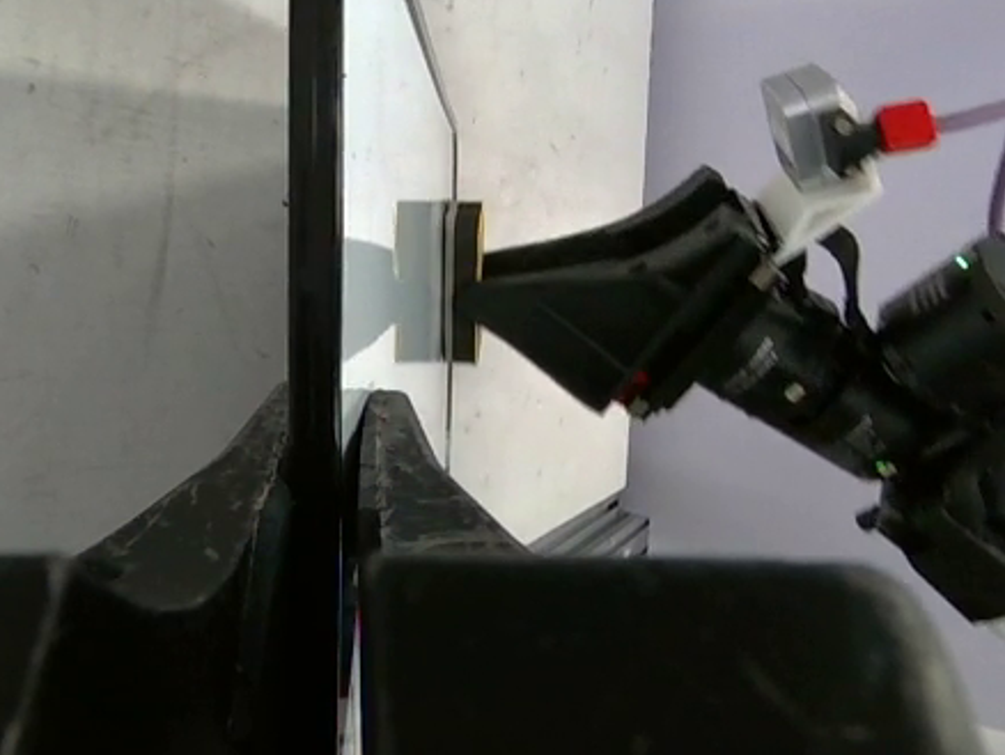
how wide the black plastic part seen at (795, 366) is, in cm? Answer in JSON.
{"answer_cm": 5}

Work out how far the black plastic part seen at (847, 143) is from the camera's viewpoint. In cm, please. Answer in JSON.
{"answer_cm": 35}

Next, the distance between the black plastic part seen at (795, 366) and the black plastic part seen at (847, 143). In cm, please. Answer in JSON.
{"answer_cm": 10}

